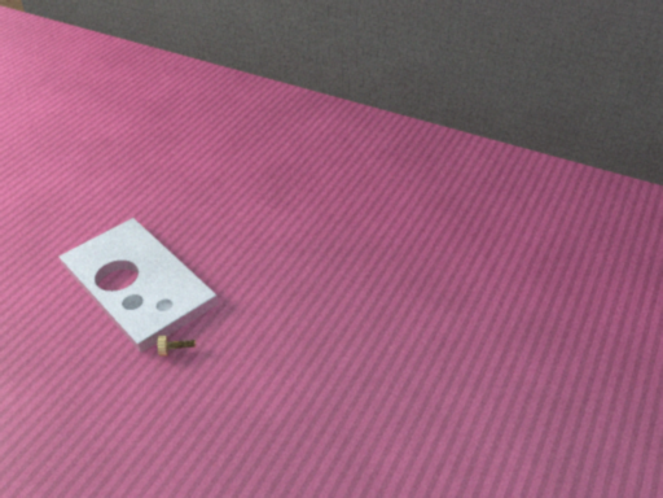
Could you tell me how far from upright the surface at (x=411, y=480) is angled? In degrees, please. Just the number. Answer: 90
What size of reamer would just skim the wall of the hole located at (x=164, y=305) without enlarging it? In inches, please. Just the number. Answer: 0.5
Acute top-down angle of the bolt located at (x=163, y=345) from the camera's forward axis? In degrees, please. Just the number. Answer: 85
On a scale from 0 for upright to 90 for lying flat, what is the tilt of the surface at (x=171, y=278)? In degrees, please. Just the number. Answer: 90
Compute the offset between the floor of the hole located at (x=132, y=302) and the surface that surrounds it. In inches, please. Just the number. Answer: 0.3
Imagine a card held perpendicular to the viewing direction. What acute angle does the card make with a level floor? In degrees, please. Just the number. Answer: 46
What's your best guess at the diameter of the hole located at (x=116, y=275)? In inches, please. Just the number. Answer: 1.4
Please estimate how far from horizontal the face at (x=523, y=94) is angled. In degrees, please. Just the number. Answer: 90
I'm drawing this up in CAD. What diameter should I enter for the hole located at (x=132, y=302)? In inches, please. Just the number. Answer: 0.6
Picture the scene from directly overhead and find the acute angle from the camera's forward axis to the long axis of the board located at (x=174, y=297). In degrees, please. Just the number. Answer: 42
